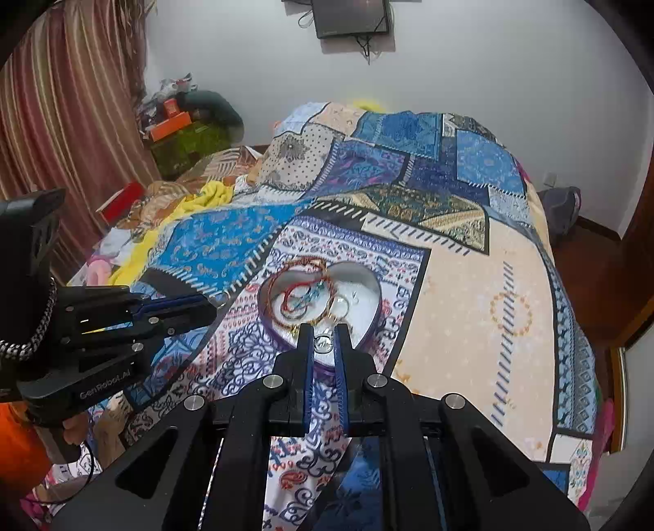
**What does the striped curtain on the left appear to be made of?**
Woven fabric

**What is the direct line distance between the surface at column 205, row 277 and the bedspread located at column 469, row 310, in inches? Round it.**
11 inches

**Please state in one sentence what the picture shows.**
A black robotic gripper is positioned before a heart-shaped container of bracelets and rings resting on a patchwork-patterned bedspread, with a second gripper visible at the left.

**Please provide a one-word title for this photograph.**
Jewellery

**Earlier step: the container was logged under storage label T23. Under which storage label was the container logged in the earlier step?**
The container was logged under storage label T23.

**What's the additional depth of the surface at column 110, row 181 compared with the purple heart-shaped tin located at column 370, row 334, in inches? Round it.**
44 inches

